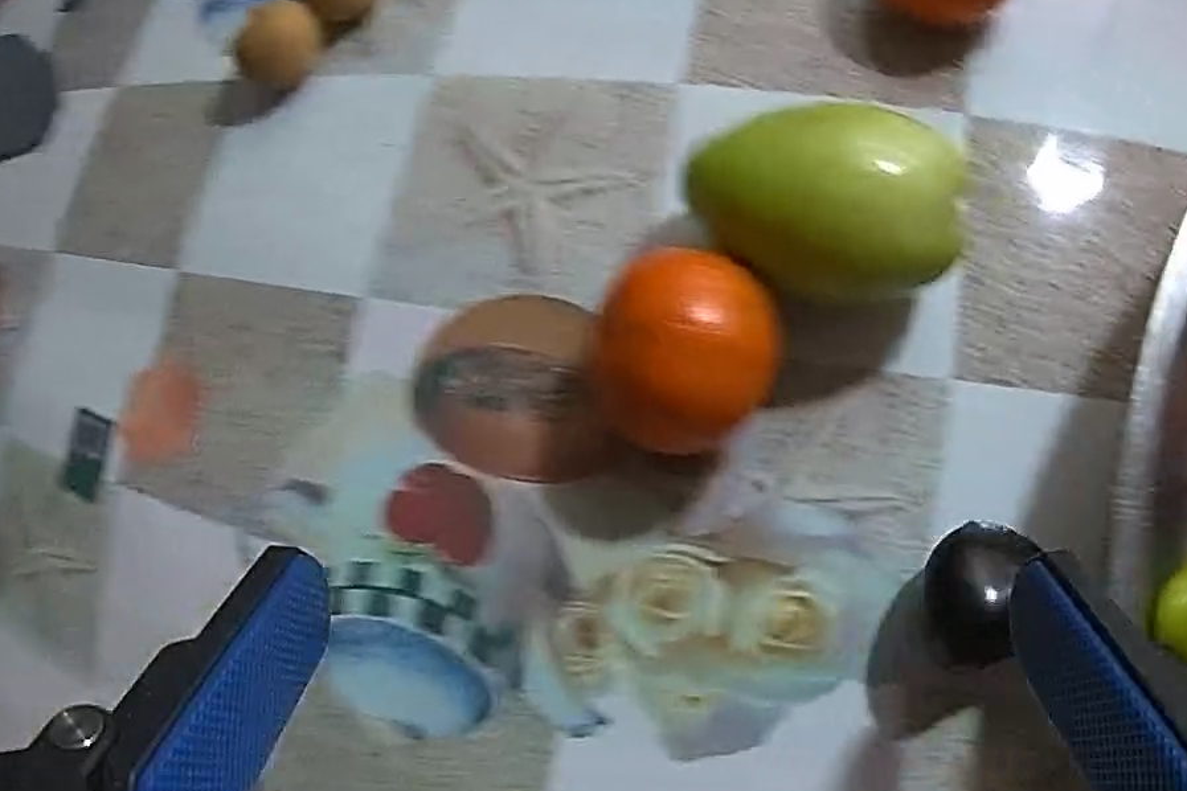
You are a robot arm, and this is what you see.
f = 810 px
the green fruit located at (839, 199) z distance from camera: 13.7 centimetres
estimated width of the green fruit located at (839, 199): 5.0 centimetres
